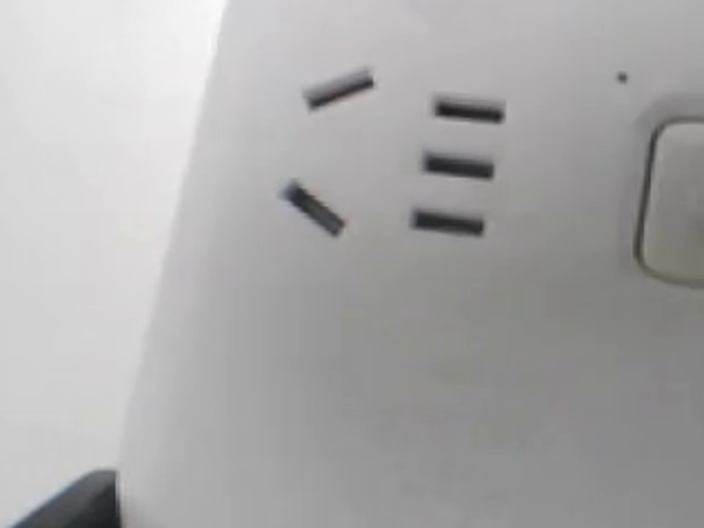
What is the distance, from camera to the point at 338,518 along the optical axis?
101mm

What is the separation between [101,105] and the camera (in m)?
0.156

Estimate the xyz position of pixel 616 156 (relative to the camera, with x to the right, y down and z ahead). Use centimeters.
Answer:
(2.6, -1.1, 10.7)

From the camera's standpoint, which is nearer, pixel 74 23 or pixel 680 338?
pixel 680 338

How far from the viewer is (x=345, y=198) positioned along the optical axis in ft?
0.358

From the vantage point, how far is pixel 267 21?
117 mm

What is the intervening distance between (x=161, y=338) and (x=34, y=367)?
4.5 centimetres

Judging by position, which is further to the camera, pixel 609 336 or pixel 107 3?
pixel 107 3

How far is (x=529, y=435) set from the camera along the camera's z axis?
3.98 inches

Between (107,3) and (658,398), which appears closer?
(658,398)

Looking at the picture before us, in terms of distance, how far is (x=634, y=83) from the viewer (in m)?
0.109

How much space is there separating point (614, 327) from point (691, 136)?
0.070 feet

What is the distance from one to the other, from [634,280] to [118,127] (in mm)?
81

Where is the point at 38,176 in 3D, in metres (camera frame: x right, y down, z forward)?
(-0.042, -0.012, 0.155)

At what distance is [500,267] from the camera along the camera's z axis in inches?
4.14

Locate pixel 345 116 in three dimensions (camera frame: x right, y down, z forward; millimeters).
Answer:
(-1, -15, 112)

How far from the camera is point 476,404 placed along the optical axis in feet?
0.335

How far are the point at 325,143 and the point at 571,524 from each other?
45 mm

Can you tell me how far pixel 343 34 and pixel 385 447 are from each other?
1.70 inches

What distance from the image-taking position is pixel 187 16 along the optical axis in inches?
6.21
